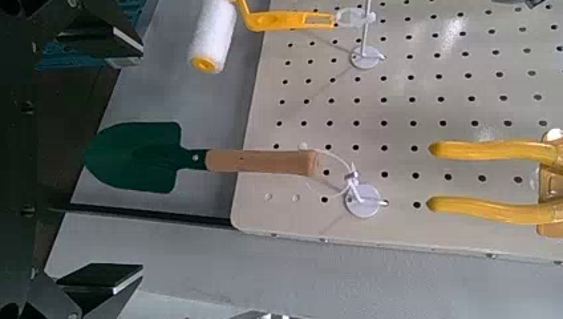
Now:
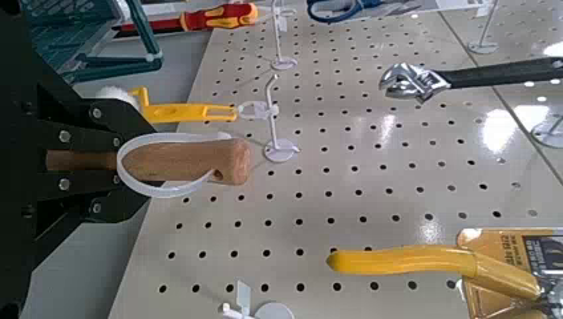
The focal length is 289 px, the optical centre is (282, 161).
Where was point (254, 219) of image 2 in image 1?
[344, 120]
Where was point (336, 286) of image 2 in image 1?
[415, 175]
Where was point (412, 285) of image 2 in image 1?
[482, 178]
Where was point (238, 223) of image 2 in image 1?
[330, 123]
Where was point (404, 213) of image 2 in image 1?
[483, 119]
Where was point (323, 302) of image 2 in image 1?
[404, 186]
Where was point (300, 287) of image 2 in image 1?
[384, 174]
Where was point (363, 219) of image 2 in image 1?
[442, 123]
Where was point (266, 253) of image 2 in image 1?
[355, 147]
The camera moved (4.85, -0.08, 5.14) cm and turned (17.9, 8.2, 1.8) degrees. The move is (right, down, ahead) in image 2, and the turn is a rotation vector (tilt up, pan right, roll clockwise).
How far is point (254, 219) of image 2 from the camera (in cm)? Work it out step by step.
In image 1: (344, 120)
Lens distortion: small
With the camera's turn undone = (344, 120) rotated by (-17.9, -8.2, -1.8) degrees = (302, 210)
Shift in x = 302 - 254 = 48 px
Pixels from centre = 302 - 282 = 20 px
Depth = (focal length * move right - pixels from centre * move ahead) / shift = (289 * 4.85 - 20 * 5.14) / 48 = (1401.65 - 102.8) / 48 = 1298.85 / 48 = 27.1 cm
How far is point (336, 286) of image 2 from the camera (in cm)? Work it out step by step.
In image 1: (415, 175)
Lens distortion: small
With the camera's turn undone = (415, 175) rotated by (-17.9, -8.2, -1.8) degrees = (376, 263)
Shift in x = 376 - 336 = 40 px
Pixels from centre = 376 - 282 = 94 px
Depth = (focal length * move right - pixels from centre * move ahead) / shift = (289 * 4.85 - 94 * 5.14) / 40 = (1401.65 - 483.16) / 40 = 918.49 / 40 = 23.0 cm
